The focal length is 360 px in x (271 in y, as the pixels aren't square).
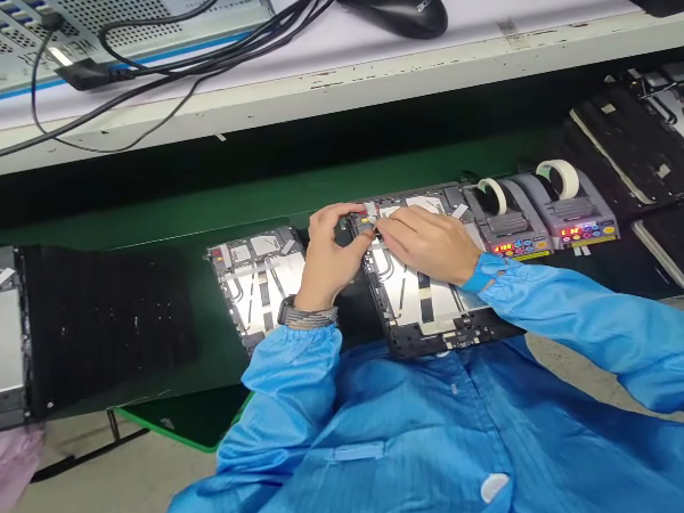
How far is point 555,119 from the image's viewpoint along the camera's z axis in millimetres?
586

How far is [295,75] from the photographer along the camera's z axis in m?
0.303

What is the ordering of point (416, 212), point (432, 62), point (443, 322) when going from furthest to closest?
point (443, 322) → point (416, 212) → point (432, 62)

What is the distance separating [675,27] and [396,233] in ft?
1.230

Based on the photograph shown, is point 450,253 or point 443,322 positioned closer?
point 450,253

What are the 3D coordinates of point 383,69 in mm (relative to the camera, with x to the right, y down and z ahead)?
(38, -227, 295)

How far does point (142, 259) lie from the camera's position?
65.6cm

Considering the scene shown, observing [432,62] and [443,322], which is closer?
[432,62]

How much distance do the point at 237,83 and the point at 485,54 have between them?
0.769 feet

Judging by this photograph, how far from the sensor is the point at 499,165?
2.224ft

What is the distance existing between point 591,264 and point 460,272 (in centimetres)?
47.1

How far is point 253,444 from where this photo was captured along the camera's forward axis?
388 millimetres

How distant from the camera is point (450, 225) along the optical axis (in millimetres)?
364

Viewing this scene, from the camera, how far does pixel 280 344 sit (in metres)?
0.396

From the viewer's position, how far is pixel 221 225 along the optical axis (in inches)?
30.73

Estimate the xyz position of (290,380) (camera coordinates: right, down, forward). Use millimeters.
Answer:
(-48, 156, 385)

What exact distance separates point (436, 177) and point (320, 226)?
40.4 centimetres

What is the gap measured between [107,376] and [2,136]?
1.334 feet

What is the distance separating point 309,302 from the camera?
39.9cm

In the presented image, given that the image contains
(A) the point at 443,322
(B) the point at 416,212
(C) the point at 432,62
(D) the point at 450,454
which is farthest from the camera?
(A) the point at 443,322

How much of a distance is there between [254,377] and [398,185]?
534 mm

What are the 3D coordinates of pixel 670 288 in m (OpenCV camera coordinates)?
(0.569, 0.073, 0.605)

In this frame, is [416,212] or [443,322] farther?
[443,322]
